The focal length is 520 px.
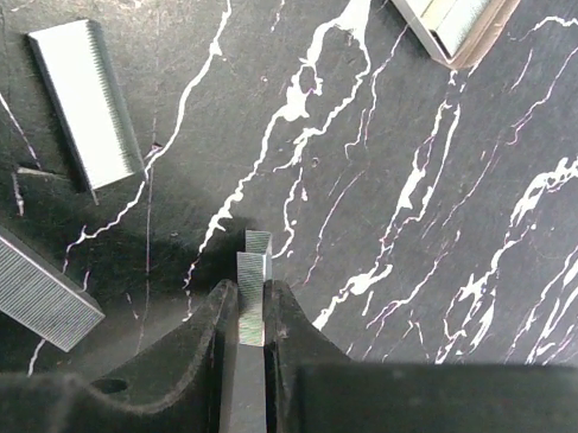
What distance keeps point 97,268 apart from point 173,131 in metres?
0.039

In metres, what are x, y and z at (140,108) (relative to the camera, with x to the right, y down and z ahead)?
(-0.034, -0.024, 0.116)

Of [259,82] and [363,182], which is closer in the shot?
[259,82]

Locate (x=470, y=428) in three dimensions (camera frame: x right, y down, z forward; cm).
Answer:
(1.1, 1.3, 3.1)

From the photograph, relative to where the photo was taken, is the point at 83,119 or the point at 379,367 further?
the point at 83,119

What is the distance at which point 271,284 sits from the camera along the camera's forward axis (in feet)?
0.458

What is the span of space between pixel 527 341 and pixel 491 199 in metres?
0.146

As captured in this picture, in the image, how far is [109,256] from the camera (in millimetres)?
127

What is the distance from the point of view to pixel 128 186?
0.122 metres

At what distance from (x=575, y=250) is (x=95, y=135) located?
29.2cm

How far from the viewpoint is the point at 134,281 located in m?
0.134

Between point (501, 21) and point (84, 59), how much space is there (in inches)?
4.66

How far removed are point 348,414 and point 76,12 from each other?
97 mm

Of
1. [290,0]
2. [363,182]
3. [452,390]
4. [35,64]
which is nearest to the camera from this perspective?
[452,390]

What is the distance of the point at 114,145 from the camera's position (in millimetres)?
115

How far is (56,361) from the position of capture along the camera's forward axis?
0.426ft

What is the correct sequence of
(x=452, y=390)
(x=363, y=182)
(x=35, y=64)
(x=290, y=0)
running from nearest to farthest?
1. (x=452, y=390)
2. (x=35, y=64)
3. (x=290, y=0)
4. (x=363, y=182)

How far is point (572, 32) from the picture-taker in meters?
0.208

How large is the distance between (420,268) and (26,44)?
16.6cm

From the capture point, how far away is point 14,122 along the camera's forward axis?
0.102 m

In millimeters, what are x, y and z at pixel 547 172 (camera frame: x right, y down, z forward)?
(122, -21, 245)

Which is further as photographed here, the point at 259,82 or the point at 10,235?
the point at 259,82

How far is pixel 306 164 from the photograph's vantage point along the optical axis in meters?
0.153
